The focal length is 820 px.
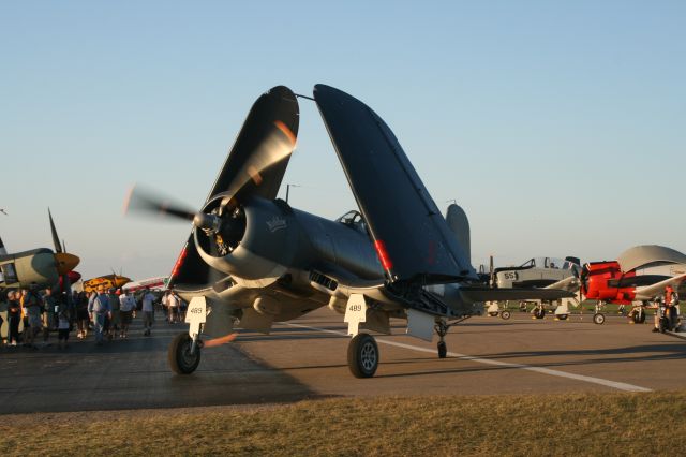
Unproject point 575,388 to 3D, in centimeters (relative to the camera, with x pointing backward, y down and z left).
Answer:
(-1266, 248, -360)

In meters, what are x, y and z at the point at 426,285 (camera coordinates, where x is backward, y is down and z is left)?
(-16.45, 1.15, -1.67)

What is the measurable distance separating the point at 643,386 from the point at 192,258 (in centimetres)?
890

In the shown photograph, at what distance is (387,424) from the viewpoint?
879cm

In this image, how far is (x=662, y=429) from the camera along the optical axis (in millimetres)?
8414

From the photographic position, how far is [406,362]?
61.4ft

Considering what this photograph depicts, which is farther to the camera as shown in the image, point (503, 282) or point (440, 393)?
point (503, 282)

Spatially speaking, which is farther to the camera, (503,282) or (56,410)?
(503,282)

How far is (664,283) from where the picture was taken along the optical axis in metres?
40.4

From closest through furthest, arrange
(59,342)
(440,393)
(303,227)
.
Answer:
(440,393) → (303,227) → (59,342)

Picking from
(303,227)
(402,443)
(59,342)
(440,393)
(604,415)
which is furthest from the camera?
(59,342)

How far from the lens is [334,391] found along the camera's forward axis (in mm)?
12766

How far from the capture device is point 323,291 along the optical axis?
622 inches

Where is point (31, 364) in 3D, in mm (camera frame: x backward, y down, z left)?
(-18891, 3135, 7200)

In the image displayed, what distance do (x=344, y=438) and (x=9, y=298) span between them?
1920cm

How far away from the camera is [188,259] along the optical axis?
656 inches

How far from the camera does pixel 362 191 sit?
1470 cm

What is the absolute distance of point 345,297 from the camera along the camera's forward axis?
15.8m

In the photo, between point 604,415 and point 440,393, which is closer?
point 604,415

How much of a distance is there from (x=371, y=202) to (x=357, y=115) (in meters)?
1.92

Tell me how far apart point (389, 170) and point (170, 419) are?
306 inches

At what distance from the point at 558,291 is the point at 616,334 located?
11.3m

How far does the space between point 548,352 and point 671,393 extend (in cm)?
1034
